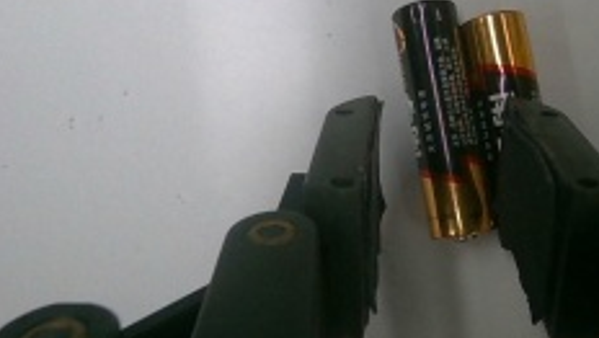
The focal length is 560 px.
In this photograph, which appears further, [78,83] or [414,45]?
[78,83]

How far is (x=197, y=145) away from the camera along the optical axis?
129 millimetres

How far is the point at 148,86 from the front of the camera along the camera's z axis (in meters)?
0.131

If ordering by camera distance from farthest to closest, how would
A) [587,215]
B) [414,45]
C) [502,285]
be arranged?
1. [502,285]
2. [414,45]
3. [587,215]

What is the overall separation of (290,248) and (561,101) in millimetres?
84

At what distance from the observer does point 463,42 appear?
4.25 inches

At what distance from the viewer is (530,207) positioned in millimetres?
78

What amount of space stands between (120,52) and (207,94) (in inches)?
0.86

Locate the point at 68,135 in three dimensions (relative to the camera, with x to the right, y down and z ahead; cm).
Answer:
(-5.0, -0.8, 13.3)

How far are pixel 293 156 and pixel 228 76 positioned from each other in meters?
0.023

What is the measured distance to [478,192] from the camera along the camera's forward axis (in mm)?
94

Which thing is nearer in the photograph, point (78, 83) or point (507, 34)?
point (507, 34)

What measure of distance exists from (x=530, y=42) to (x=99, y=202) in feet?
0.336

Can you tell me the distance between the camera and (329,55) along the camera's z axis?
0.127 m

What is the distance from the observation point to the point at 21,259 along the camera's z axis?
0.133 metres

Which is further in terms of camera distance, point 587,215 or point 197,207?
point 197,207

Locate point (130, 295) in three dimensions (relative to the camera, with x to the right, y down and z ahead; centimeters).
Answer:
(-3.5, 2.7, 13.0)

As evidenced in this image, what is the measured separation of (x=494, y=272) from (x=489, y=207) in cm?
3.2

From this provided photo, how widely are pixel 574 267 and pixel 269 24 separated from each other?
8.6 cm

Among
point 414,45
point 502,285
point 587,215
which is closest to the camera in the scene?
point 587,215

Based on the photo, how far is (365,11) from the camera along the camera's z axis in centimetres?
12.6

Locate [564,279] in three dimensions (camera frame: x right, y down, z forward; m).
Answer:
(0.035, 0.015, 0.070)

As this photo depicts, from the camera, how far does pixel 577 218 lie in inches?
2.63
